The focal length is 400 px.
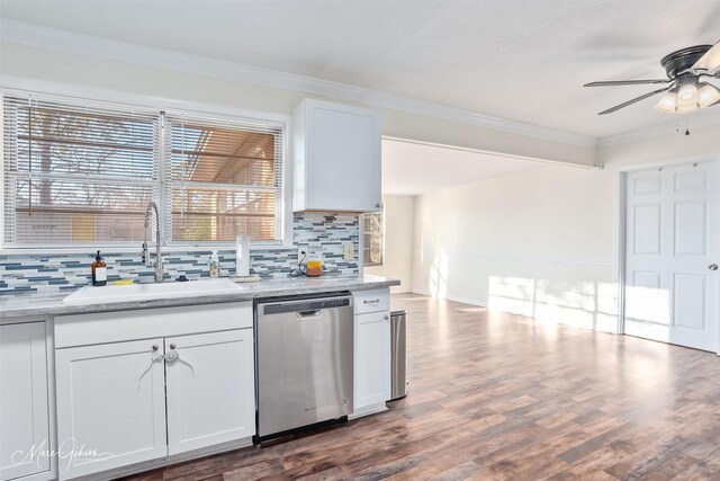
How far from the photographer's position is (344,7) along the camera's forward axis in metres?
2.12

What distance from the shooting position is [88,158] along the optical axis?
97.7 inches

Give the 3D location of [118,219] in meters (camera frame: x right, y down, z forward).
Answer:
(-1.53, -0.14, 2.55)

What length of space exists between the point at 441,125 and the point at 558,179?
113 inches

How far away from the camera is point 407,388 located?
10.4ft

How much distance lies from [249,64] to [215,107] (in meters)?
0.39

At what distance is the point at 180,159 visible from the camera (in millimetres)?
2727

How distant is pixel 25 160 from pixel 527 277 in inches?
239

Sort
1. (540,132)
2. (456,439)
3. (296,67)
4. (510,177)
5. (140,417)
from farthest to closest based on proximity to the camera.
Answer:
(510,177) > (540,132) > (296,67) > (456,439) > (140,417)

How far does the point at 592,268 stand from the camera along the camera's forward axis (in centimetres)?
517

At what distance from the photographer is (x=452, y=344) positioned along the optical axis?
14.9 feet

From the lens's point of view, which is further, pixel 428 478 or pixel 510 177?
pixel 510 177

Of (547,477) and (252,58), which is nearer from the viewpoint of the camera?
(547,477)

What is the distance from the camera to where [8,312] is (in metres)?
1.72

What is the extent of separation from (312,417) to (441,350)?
7.07ft

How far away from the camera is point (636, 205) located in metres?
4.74

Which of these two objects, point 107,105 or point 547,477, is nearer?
point 547,477

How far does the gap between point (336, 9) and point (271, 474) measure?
2442mm

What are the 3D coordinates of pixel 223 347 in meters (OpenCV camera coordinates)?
(-0.74, 0.58, 2.16)

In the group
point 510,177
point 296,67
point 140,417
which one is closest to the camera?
point 140,417

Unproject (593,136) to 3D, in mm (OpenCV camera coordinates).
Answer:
(2802, -1242, 4816)

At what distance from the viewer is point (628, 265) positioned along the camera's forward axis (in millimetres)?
4816

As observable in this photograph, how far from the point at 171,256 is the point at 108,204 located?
49cm
